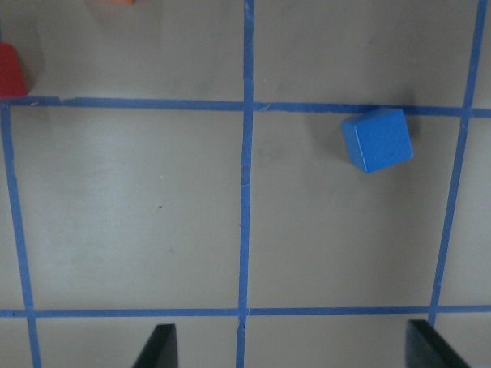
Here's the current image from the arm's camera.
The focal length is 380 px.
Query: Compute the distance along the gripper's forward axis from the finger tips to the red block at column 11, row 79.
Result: 20.7 cm
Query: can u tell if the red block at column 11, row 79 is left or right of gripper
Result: Left
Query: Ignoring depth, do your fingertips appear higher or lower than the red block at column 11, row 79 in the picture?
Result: Lower
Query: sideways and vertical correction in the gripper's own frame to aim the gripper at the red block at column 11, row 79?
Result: 24.6 cm left, then 14.4 cm up
